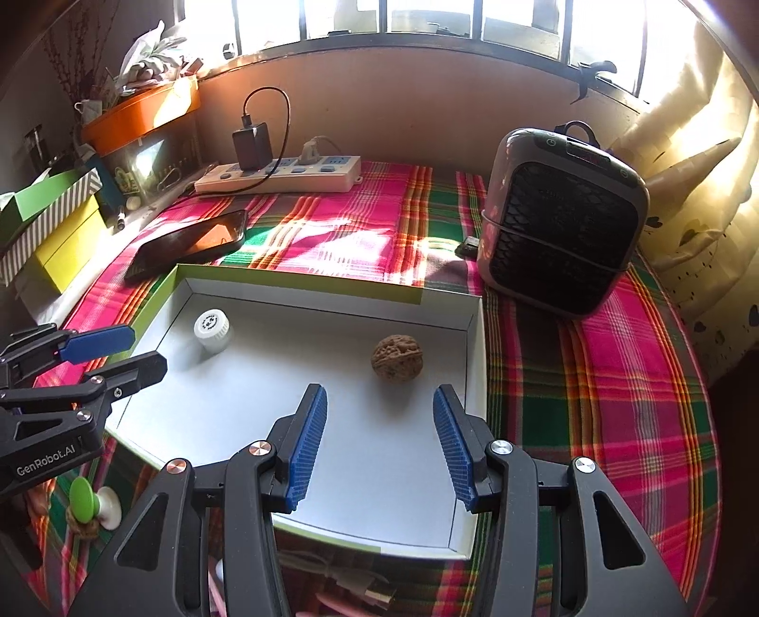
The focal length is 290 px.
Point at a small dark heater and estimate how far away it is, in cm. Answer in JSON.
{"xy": [565, 213], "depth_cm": 14.9}
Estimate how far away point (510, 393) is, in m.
0.171
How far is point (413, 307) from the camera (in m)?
0.190
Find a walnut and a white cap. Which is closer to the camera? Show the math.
Walnut: pixel (396, 359), depth ≈ 16.0 cm
White cap: pixel (212, 326), depth ≈ 18.1 cm
Compare the depths: 16.0 < 18.1
Closer to the camera: walnut
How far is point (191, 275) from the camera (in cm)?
21.1
